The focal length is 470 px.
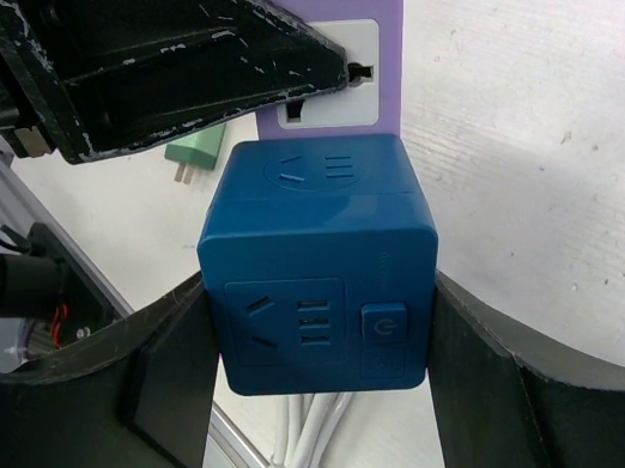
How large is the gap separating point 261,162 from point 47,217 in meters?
0.52

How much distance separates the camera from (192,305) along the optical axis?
11.2 cm

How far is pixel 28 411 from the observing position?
0.05 m

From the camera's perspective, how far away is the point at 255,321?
12.4 centimetres

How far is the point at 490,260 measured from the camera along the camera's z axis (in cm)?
25.6

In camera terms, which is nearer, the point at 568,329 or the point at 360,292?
the point at 360,292

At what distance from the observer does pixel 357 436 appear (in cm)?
28.8

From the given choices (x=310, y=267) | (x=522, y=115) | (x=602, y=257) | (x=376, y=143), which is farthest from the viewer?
(x=522, y=115)

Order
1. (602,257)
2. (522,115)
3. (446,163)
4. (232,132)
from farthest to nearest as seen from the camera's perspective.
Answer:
(232,132), (446,163), (522,115), (602,257)

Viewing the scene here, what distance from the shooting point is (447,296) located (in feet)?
0.38

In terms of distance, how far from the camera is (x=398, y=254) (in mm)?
114

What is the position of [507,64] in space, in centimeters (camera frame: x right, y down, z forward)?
(11.3, -9.9, 26.7)

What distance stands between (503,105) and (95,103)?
8.58 inches

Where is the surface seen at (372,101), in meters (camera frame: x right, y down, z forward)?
(0.020, -0.043, 0.151)

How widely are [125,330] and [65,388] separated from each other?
3.6cm

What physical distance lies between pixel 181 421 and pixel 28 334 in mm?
516

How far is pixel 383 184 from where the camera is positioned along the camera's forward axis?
0.13 m

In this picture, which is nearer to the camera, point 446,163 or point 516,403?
point 516,403

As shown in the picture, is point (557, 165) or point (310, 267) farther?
point (557, 165)

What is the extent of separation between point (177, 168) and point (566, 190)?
323mm

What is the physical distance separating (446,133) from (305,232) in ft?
0.66

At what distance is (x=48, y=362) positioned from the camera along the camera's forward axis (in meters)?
0.08

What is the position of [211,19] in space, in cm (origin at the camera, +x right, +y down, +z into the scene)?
(-2.8, -5.9, 12.8)
